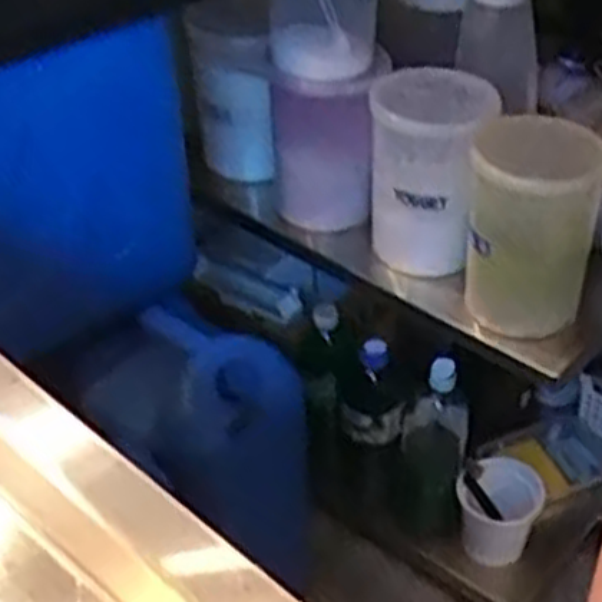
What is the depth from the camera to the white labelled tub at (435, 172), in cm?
109.7
